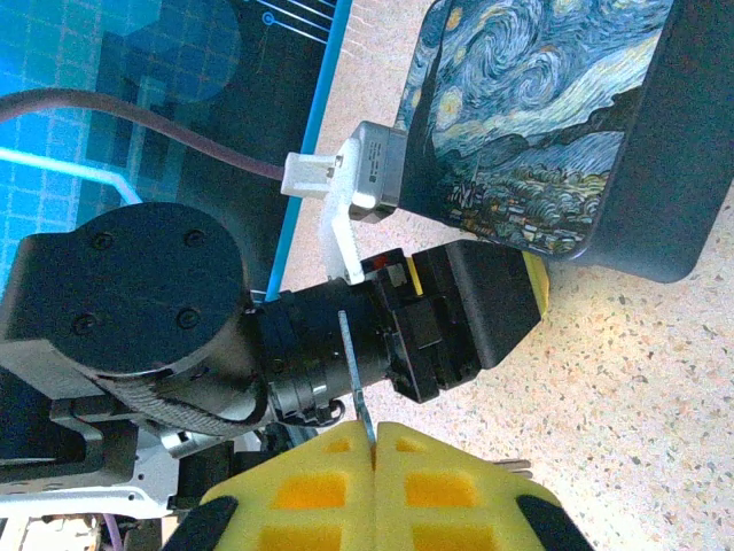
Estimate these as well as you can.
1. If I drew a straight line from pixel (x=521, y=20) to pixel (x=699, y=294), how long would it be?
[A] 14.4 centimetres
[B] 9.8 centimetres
[A] 14.4 centimetres
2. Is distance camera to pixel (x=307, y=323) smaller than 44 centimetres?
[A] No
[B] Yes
[B] Yes
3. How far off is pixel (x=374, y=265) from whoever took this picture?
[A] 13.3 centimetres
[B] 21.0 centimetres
[B] 21.0 centimetres
